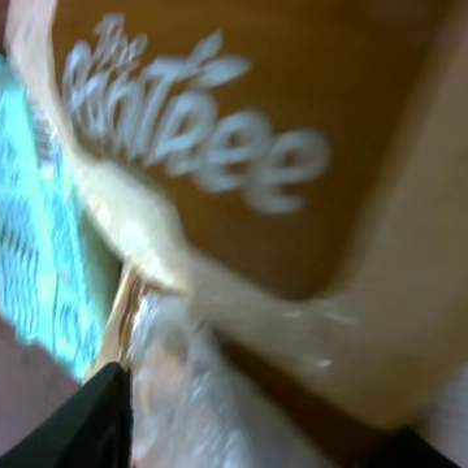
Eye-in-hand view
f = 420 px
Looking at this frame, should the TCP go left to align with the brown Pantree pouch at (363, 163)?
no
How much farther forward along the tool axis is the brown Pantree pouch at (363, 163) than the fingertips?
Around 1.8 cm forward.
